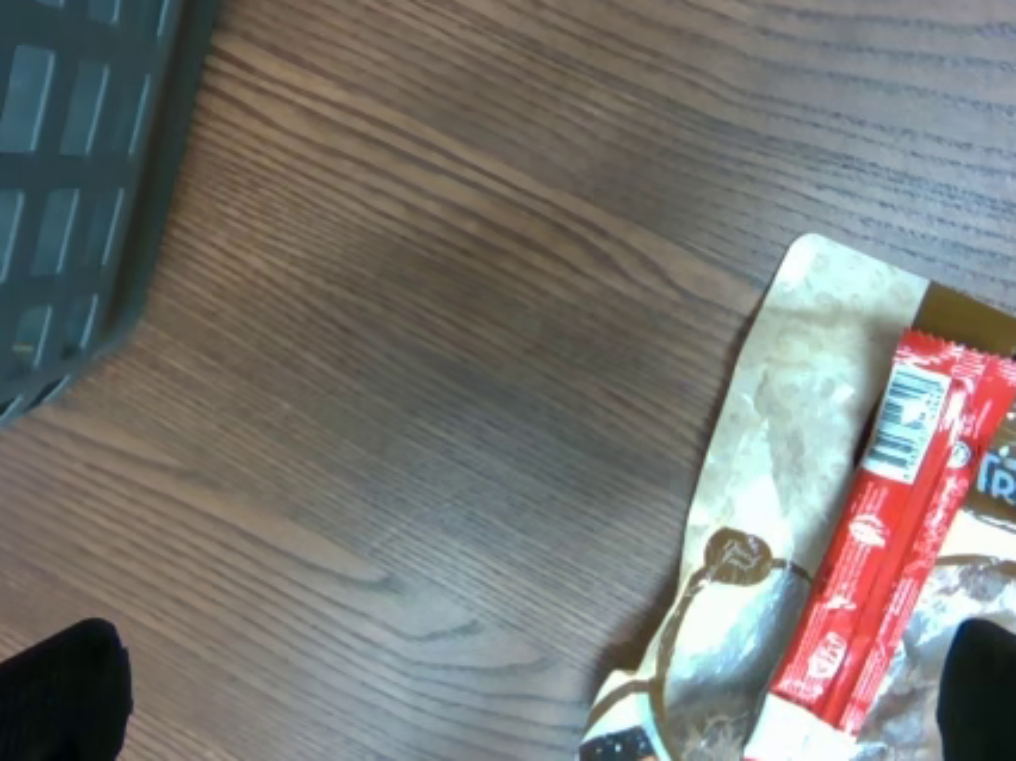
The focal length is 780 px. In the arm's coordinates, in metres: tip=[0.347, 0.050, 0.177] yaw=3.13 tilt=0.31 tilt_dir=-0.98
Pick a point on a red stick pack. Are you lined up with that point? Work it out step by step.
Red stick pack: at (950, 397)
Where the gripper would land: (613, 385)
Offset right in the picture ~ 0.097 m
Offset up in the picture ~ 0.009 m
Picture right, in the arm's axes = (cos(yaw), sin(yaw)) = (cos(3.13), sin(3.13)) = (-1.000, 0.012)
Picture up, in the arm's axes = (-sin(yaw), cos(yaw)) = (-0.012, -1.000)
Move = offset right * picture right + offset up * picture up = 0.097 * (-1.000, 0.012) + 0.009 * (-0.012, -1.000) = (-0.097, -0.008) m
Goal = tip + move = (0.347, 0.050) + (-0.097, -0.008) = (0.250, 0.042) m
Length of the move = sqrt((-0.097)**2 + (-0.008)**2) = 0.097 m
Lined up (within 0.02 m)? 0.097 >= 0.02, so no
